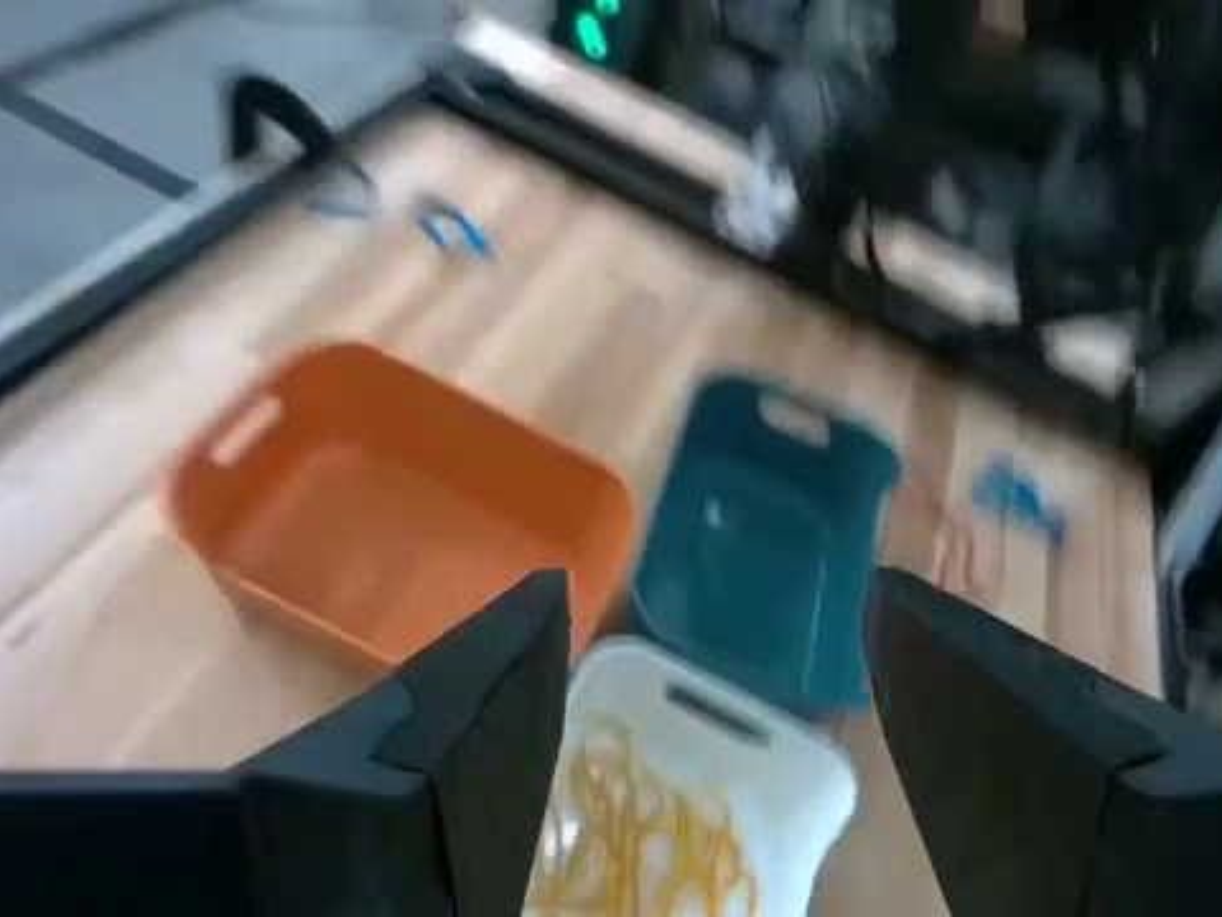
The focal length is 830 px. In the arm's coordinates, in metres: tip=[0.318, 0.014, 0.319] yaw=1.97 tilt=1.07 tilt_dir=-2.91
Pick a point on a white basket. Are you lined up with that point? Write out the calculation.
White basket: at (691, 783)
Where the gripper would land if lowered straight down: below the image
Gap right in the image ≈ 0.107 m
Gap up in the image ≈ 0.096 m
Image right, in the arm's axes = (cos(yaw), sin(yaw)) = (cos(1.97), sin(1.97)) = (-0.389, 0.921)
Image up, in the arm's axes = (-sin(yaw), cos(yaw)) = (-0.921, -0.389)
Move = gap right * image right + gap up * image up = 0.107 * (-0.389, 0.921) + 0.096 * (-0.921, -0.389) = (-0.130, 0.061) m
New position = tip + move = (0.318, 0.014) + (-0.130, 0.061) = (0.188, 0.075) m
Distance to move = sqrt((-0.130)^2 + 0.061^2) = 0.144 m
Lined up (within 0.02 m)? 0.144 >= 0.02, so no
